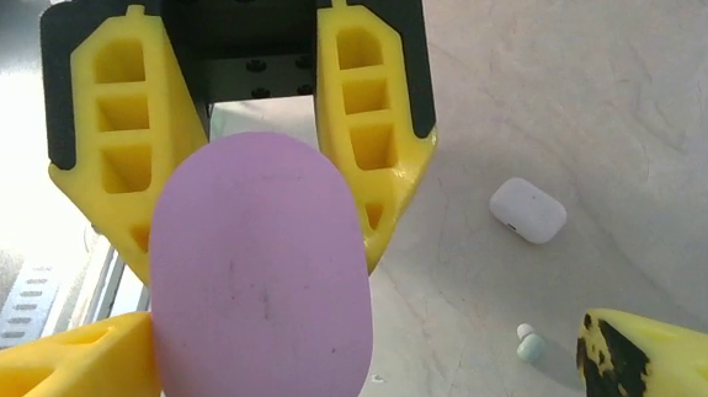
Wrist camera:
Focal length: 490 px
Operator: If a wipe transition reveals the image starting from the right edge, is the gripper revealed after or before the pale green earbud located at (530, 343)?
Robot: after
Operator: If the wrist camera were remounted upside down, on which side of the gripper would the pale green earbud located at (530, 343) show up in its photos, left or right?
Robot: left
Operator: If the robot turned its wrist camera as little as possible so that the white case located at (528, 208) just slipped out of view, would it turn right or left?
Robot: left
